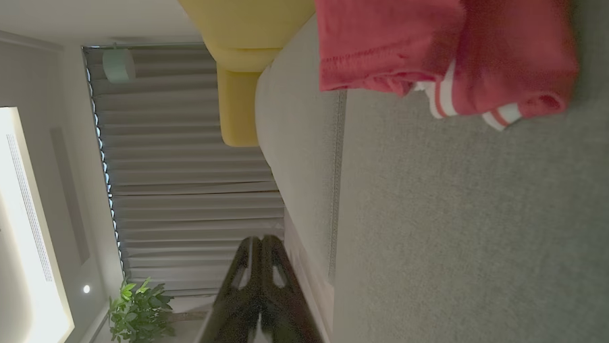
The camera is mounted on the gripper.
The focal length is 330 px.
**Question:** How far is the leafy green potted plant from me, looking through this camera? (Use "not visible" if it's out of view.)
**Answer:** 2.91 m.

